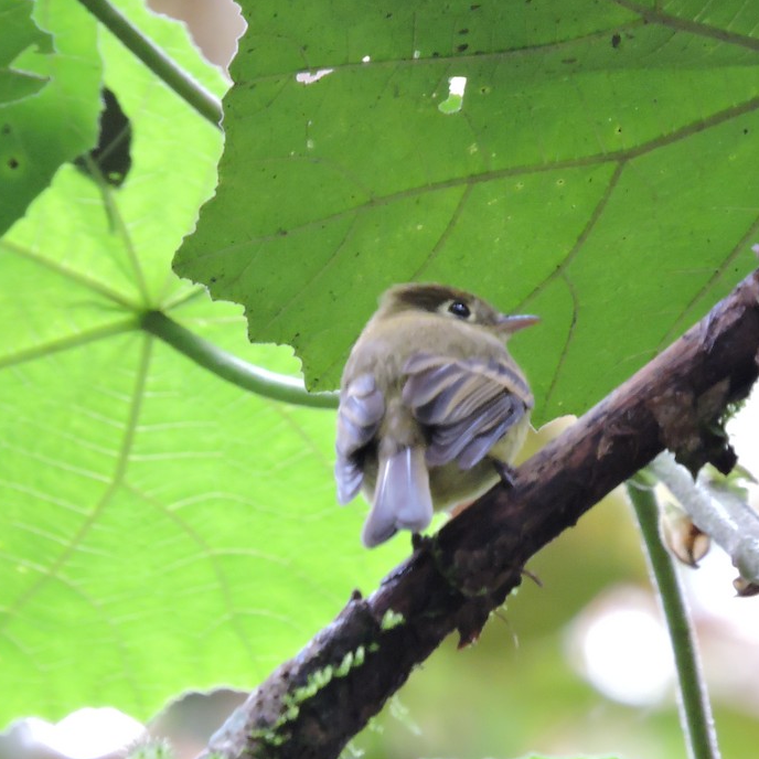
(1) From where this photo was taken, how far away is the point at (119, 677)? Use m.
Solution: Roughly 0.926 metres.
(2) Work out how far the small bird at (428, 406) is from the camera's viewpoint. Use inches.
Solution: The camera is 30.5 inches from the small bird at (428, 406).
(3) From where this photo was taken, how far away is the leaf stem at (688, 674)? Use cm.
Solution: Approximately 74.8 centimetres.
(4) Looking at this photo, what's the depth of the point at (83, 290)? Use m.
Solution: Close to 0.898 metres.
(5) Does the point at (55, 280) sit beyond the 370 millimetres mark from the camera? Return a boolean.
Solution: true
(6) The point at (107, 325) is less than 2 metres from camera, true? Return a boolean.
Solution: true
